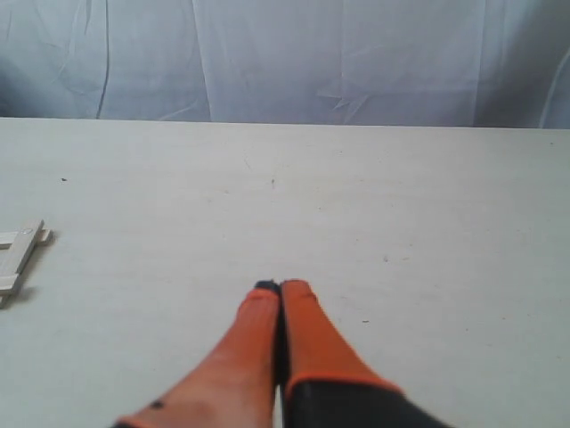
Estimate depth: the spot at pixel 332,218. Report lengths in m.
roughly 0.470m
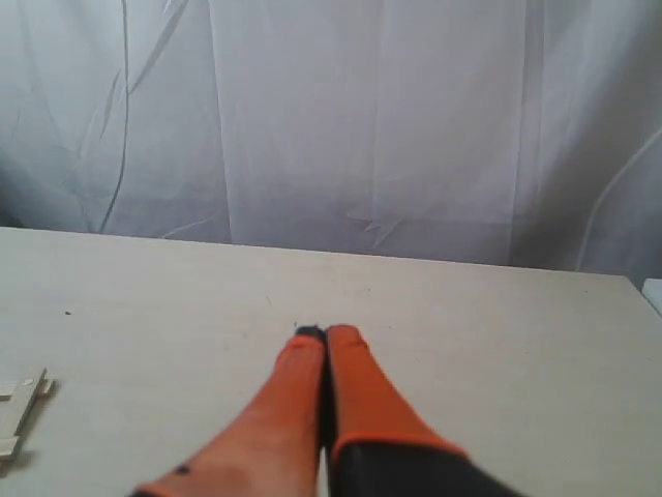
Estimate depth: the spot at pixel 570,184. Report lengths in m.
roughly 0.765m
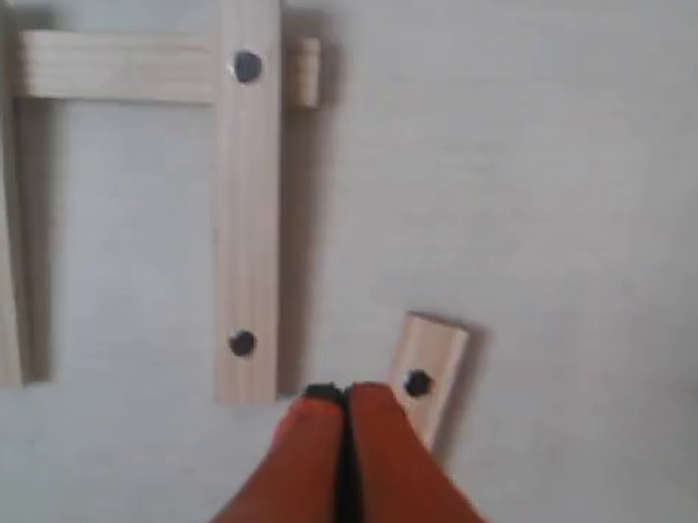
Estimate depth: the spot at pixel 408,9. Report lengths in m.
roughly 0.187m
